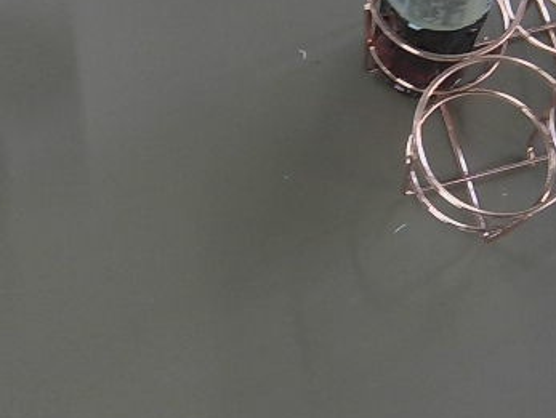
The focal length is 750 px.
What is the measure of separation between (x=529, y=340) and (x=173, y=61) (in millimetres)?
299

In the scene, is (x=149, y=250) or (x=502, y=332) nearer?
(x=502, y=332)

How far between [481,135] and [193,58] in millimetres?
203

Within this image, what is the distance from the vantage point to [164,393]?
479 mm

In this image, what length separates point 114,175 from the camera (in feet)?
1.66

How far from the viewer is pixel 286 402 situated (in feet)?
1.54

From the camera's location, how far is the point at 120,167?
506mm

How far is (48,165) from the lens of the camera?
1.677ft

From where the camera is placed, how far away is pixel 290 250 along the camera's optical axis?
0.49m

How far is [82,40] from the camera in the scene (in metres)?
0.52

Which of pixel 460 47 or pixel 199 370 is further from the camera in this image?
pixel 199 370

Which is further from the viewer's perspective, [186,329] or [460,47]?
[186,329]

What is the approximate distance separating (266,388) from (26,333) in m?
0.15

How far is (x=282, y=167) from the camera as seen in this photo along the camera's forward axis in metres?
0.49

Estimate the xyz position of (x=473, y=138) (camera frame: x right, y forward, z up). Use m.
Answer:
(0.130, 0.486, 0.047)

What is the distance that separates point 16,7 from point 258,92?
0.592ft

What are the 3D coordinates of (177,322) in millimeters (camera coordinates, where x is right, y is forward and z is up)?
(-63, 486, -71)

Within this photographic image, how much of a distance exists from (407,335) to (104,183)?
0.22 metres

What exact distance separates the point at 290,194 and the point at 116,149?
0.12 m

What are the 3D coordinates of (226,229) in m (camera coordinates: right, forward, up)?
(-0.033, 0.492, -0.013)

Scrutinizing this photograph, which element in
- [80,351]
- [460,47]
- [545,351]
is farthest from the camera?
[80,351]

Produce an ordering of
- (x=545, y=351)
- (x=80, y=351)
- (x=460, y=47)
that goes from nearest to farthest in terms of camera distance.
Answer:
1. (x=460, y=47)
2. (x=545, y=351)
3. (x=80, y=351)

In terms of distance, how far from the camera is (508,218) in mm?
474
